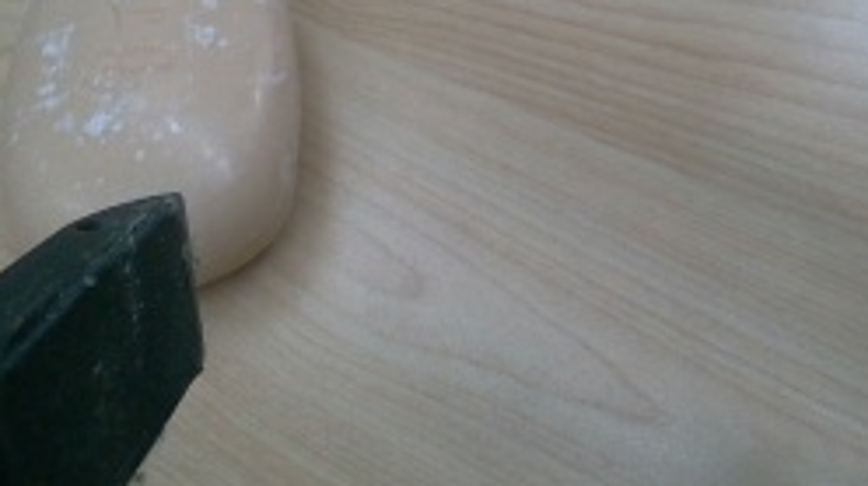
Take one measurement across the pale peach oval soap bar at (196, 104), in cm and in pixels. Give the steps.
True size ≈ 5.5 cm
Endpoints: (5, 104), (299, 104)
Size in the image = 299 - 5 = 294 px
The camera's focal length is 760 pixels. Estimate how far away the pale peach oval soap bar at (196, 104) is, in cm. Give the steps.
Distance = focal length * true size / size in the image = 760 * 5.5 / 294 = 14.2 cm
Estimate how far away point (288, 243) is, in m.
0.153
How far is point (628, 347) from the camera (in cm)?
13.8
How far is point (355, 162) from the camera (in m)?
0.163
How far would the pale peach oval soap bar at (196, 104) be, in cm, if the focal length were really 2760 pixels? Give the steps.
Distance = focal length * true size / size in the image = 2760 * 5.5 / 294 = 51.6 cm
